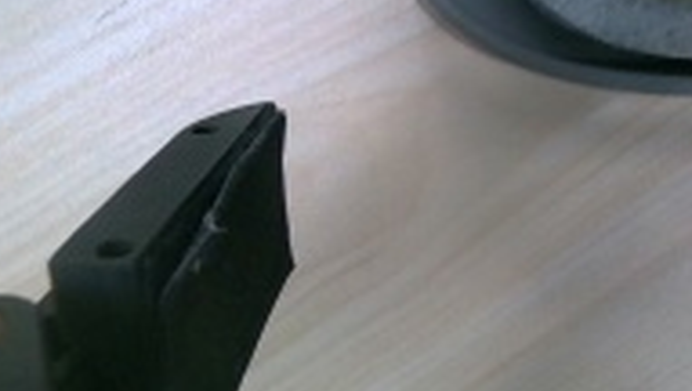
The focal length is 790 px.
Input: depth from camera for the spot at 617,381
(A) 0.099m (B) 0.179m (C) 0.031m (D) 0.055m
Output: B
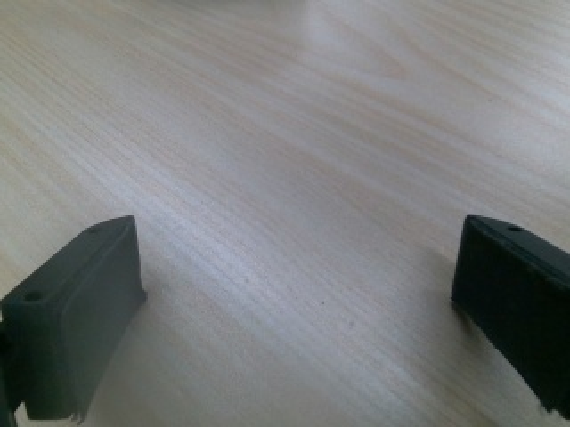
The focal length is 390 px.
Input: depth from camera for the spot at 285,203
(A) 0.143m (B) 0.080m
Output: A
